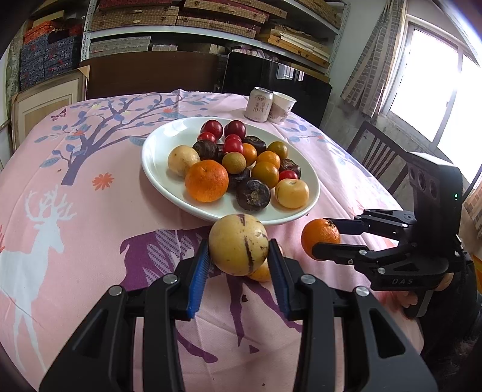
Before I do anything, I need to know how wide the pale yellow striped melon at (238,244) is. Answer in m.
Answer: That'd be about 0.036 meters.
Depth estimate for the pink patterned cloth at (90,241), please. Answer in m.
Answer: Approximately 0.140 meters.
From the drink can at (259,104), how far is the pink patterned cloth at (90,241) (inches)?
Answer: It's about 18.3 inches.
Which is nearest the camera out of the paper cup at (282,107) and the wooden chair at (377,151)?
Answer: Pretty sure it's the paper cup.
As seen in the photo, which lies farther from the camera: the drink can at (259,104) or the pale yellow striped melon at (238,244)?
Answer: The drink can, it's more distant.
